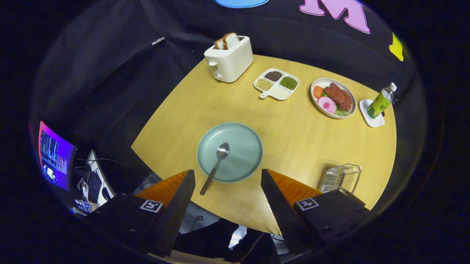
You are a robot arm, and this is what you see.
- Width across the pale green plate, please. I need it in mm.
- The span of the pale green plate from edge to edge is 207 mm.
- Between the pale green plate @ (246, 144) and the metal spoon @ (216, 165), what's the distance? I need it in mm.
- Going straight from the pale green plate to the metal spoon covers 117 mm.
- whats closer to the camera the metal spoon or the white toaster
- When the metal spoon and the white toaster are compared by distance to the camera, the closer is the metal spoon.
